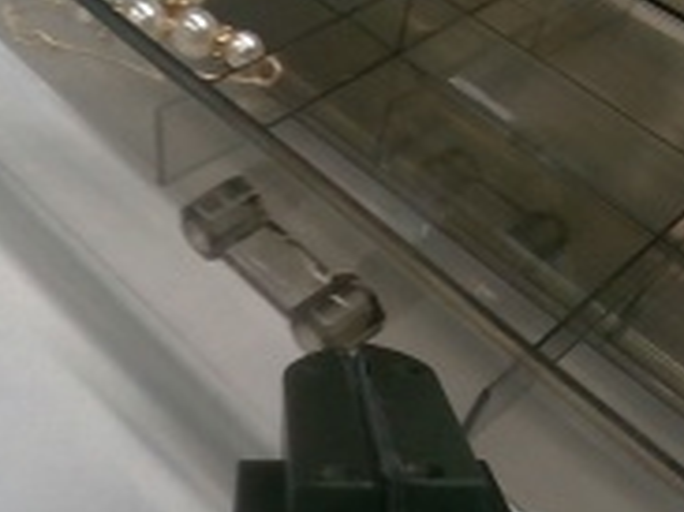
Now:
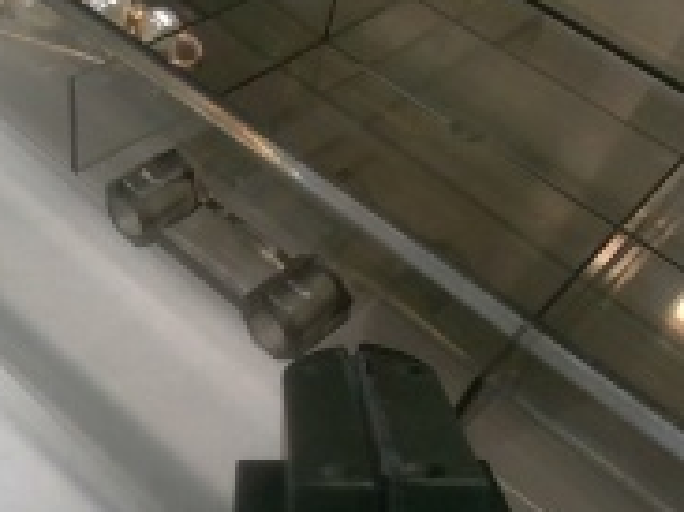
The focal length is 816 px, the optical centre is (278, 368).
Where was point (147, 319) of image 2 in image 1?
hidden
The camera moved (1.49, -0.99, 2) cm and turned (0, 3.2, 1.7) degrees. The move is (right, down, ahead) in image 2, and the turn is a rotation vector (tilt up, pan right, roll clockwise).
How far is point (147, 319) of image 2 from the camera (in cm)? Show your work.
Same point in image 1: hidden, so can't triangulate
Depth ≈ 16.4 cm
